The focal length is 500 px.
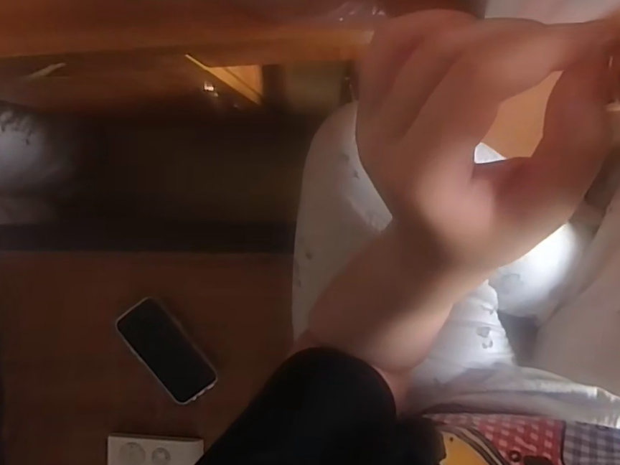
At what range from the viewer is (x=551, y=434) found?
34.6cm

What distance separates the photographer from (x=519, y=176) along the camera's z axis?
18.0cm

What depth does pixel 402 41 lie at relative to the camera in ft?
0.59

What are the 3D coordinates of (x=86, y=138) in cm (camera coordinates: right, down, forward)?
(-43.8, -18.5, 98.2)

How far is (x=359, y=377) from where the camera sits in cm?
36.7

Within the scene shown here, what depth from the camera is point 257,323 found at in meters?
0.71

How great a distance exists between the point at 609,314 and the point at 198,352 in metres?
0.49

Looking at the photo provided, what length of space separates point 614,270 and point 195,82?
480 millimetres

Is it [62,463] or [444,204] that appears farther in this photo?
[62,463]

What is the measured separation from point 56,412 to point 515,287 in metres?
0.64

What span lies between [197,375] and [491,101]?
24.06 inches

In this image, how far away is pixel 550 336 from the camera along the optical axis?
52.7cm

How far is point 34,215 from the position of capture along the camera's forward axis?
973 millimetres

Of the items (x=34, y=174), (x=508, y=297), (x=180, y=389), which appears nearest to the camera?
(x=508, y=297)

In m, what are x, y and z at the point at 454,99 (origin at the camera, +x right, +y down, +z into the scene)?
(0.047, -0.043, 0.161)

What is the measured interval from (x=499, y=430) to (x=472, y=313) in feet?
0.50

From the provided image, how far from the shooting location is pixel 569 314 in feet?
1.68

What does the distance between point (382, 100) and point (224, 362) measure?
0.57 meters

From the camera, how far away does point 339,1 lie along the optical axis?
0.28m

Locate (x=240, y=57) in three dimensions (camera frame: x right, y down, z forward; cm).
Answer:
(-6.0, -15.1, 43.2)

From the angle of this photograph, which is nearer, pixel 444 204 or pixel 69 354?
pixel 444 204

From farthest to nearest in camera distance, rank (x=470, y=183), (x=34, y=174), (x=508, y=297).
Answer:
(x=34, y=174), (x=508, y=297), (x=470, y=183)

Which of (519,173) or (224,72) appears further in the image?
(224,72)
